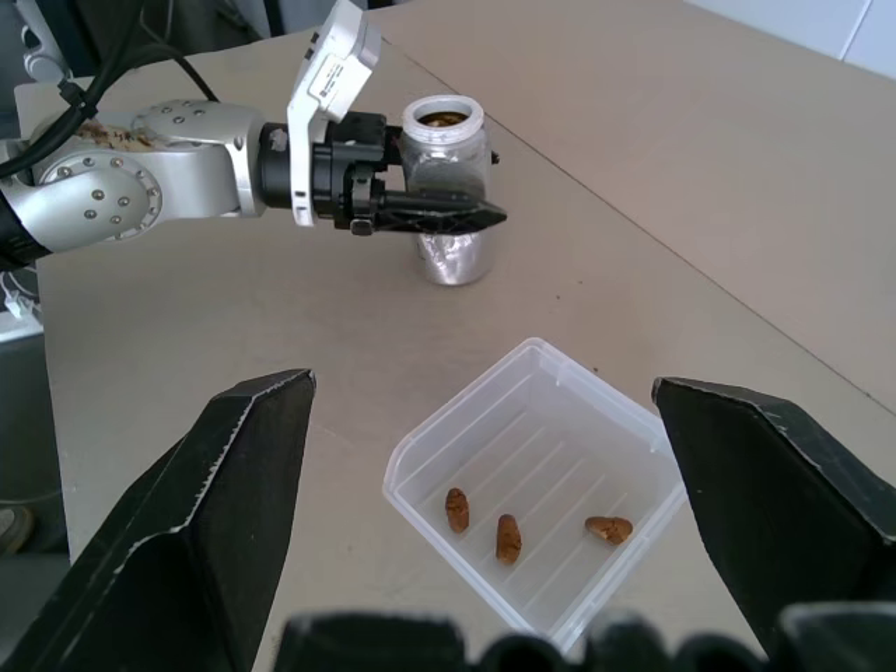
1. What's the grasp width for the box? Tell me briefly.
A grasp on the box requires a jaw opening of about 10.3 cm.
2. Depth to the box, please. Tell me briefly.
From the lens, the box is about 28.7 cm away.
